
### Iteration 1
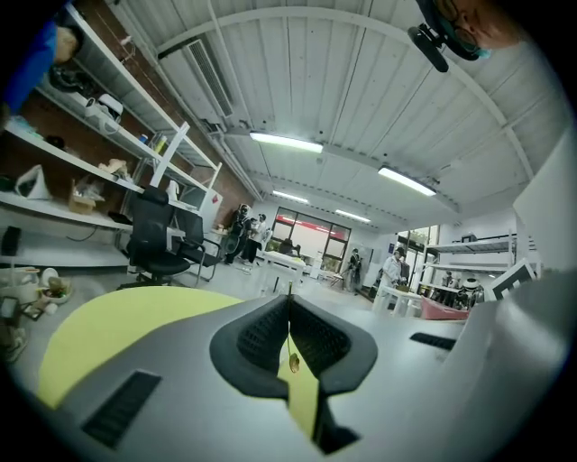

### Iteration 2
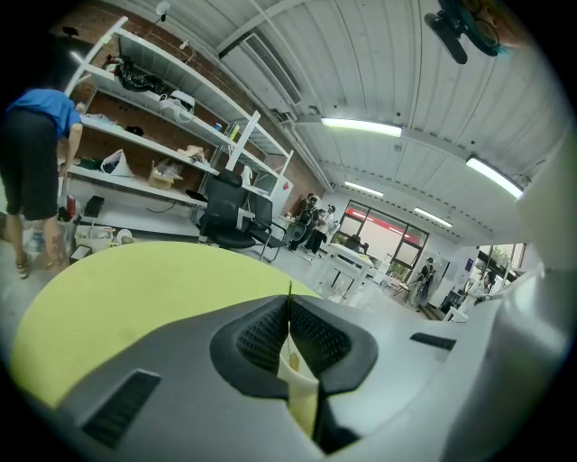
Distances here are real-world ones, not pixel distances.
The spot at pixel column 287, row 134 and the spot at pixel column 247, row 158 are 1.4 m apart.
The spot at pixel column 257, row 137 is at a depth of 2.1 m.
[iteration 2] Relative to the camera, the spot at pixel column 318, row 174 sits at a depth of 4.5 m.
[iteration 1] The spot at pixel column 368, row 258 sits 4.7 m from the camera.
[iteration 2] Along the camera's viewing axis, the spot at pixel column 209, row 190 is 1.5 m out.
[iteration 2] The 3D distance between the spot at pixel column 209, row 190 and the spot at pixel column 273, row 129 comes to 2.2 m.
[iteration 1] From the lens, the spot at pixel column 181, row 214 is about 2.3 m away.
